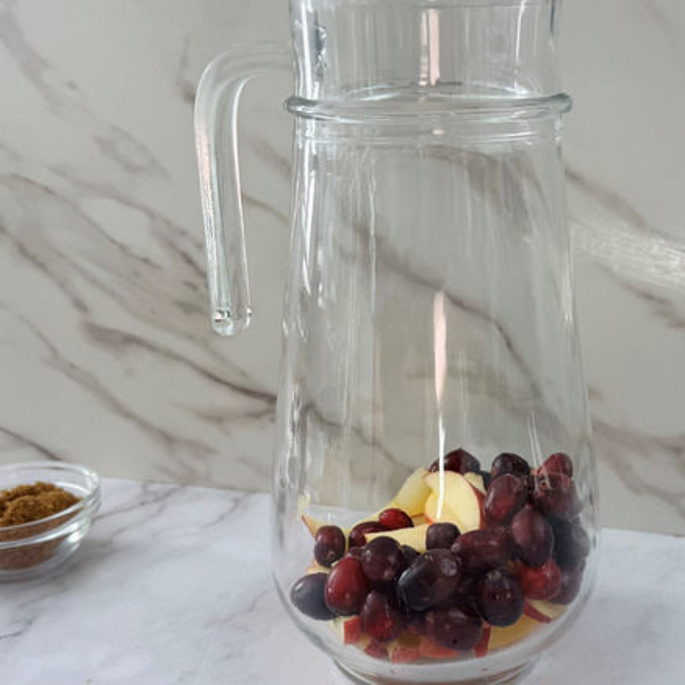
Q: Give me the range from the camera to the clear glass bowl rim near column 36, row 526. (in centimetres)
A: Depth: 59.7 cm.
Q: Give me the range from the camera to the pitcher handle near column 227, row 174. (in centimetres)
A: Depth: 52.9 cm.
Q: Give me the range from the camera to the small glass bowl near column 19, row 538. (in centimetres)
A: Depth: 59.5 cm.
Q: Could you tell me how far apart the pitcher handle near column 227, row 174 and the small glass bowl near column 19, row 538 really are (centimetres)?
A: That's roughly 18.1 cm.
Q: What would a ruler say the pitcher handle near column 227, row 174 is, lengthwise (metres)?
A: Around 0.103 m long.
